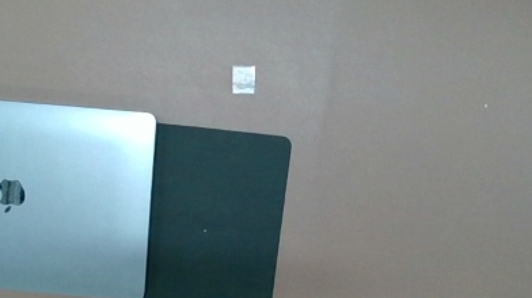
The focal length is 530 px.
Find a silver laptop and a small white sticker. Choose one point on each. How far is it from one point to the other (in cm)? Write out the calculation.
Silver laptop: at (10, 195), depth ≈ 58.1 cm
Small white sticker: at (242, 73), depth ≈ 56.8 cm
Difference in the image plane ≈ 28.7 cm
Depth difference = 58.1 - 56.8 = 1.3 cm
Total distance = √(difference in the image plane² + depth difference²) = √(28.7² + 1.3²) = 28.7 cm
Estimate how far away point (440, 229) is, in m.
0.587
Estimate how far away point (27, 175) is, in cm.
57.7
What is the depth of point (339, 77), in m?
0.566
